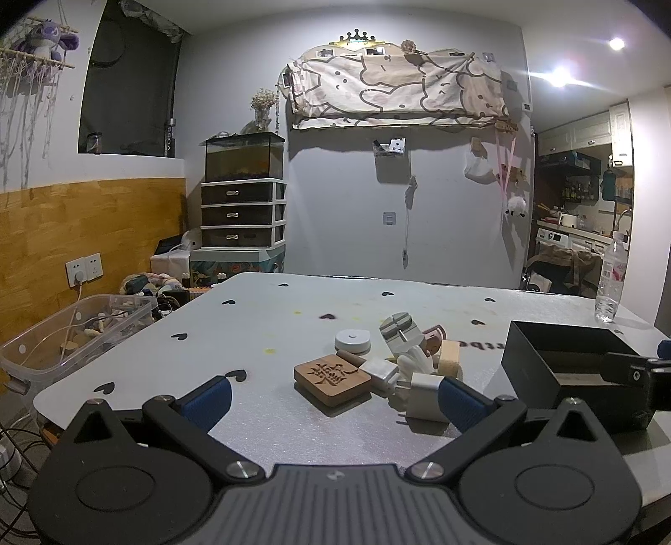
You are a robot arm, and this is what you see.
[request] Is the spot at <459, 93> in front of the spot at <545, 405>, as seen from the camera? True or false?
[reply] false
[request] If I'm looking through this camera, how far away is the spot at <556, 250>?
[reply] 1.135 m
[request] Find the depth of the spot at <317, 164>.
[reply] 1.282 m
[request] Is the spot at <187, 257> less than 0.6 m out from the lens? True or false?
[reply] false
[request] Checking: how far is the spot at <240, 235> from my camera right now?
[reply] 1.206 m
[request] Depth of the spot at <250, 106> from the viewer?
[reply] 1.214 m
